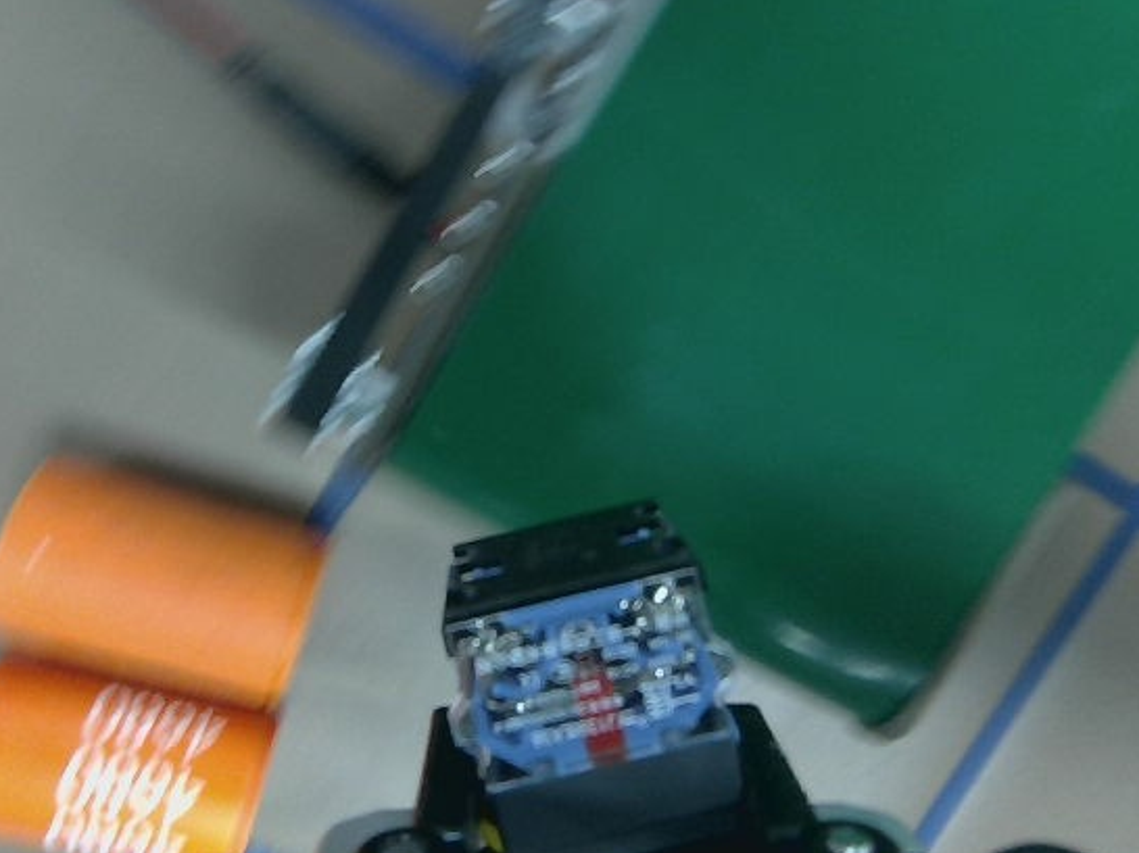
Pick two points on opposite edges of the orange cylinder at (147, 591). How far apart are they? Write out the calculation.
Actual size: about 5.6 cm
Edges: (127, 676), (175, 482)
Apparent size = sqrt((175 - 127)^2 + (676 - 482)^2) = 200 px
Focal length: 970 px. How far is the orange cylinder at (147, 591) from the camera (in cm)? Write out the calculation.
Distance from the camera = focal length * actual size / apparent size = 970 * 5.6 / 200 = 27.2 cm
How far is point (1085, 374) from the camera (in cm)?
23.1
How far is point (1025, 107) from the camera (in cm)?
21.8
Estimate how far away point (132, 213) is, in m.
0.271
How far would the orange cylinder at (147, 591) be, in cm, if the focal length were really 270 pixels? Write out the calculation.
Distance from the camera = focal length * actual size / apparent size = 270 * 5.6 / 200 = 7.6 cm
